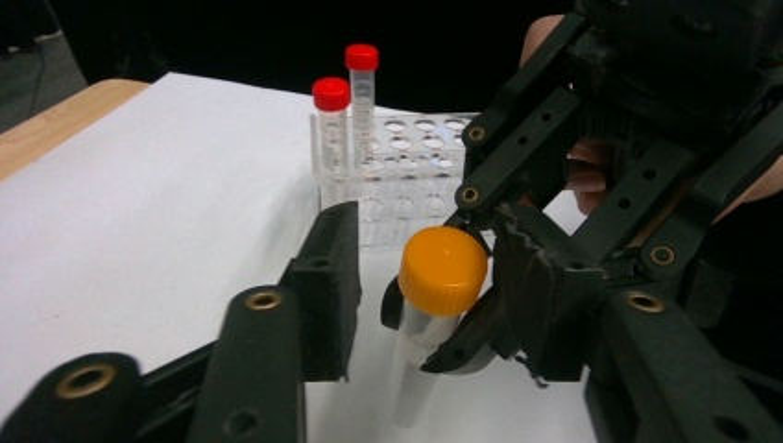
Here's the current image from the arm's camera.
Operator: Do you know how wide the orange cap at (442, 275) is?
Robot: Roughly 19 mm.
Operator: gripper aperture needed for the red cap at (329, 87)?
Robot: Roughly 21 mm.
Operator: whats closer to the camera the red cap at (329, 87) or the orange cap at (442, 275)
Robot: The orange cap.
